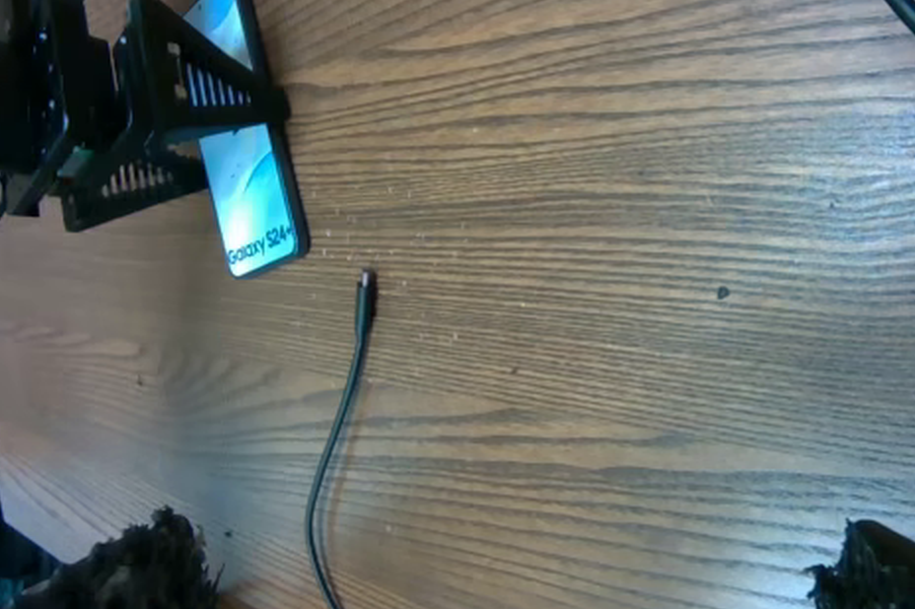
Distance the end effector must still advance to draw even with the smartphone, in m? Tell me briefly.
Approx. 0.278 meters.

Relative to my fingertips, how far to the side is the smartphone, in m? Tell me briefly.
Close to 0.156 meters to the left.

